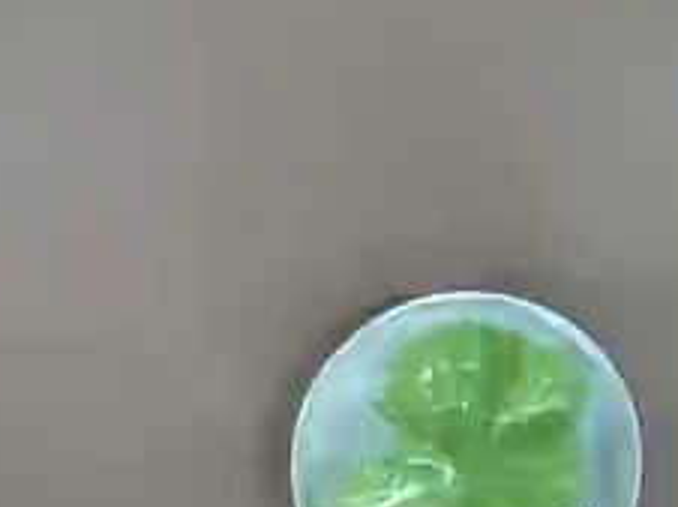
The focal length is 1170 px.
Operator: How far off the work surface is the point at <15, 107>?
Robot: 0.0 centimetres
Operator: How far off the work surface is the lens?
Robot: 62.4 centimetres
